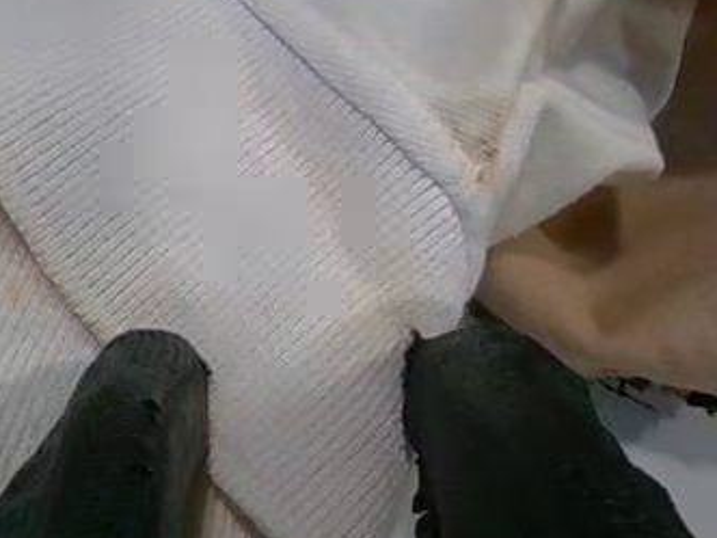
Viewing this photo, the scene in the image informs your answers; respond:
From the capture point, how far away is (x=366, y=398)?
10.9 cm

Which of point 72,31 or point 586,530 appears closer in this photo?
point 586,530

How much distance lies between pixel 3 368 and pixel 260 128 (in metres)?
0.045

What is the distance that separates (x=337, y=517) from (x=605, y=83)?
75 millimetres

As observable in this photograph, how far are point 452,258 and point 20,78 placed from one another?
5.9 cm

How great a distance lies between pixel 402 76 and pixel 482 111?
0.011 meters

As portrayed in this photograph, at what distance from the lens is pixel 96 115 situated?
10.7 centimetres

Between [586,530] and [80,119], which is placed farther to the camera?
[80,119]

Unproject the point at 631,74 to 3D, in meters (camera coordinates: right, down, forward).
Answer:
(0.041, -0.030, 0.138)

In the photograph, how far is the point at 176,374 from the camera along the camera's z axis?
91mm

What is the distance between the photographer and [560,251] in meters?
0.129

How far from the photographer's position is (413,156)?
11.2 cm

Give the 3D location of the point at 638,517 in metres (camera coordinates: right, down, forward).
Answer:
(0.020, 0.018, 0.067)

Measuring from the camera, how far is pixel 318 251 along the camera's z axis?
0.109 metres

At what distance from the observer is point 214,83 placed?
0.112m

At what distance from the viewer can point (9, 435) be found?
97 millimetres

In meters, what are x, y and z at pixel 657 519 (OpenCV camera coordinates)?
(0.022, 0.019, 0.068)

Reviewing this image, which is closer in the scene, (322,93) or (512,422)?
(512,422)

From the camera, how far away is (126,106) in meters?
0.108

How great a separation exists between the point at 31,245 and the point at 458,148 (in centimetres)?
5.7
